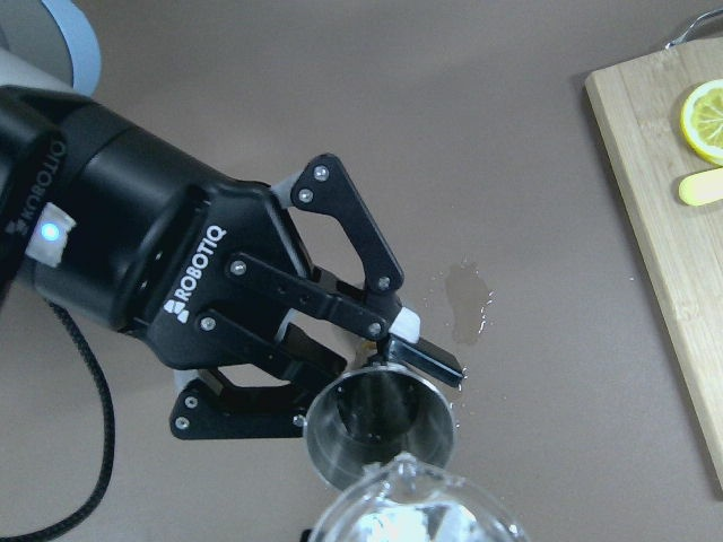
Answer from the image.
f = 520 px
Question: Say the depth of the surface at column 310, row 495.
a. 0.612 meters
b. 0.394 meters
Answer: b

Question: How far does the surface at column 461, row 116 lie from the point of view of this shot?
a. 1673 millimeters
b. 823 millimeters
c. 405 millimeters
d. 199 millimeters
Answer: c

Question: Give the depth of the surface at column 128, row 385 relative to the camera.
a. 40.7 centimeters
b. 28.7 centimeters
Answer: a

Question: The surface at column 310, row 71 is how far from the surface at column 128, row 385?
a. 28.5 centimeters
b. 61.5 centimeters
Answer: a

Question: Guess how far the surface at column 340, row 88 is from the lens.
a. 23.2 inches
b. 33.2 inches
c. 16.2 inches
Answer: c

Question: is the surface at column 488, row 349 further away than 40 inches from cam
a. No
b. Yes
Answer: a

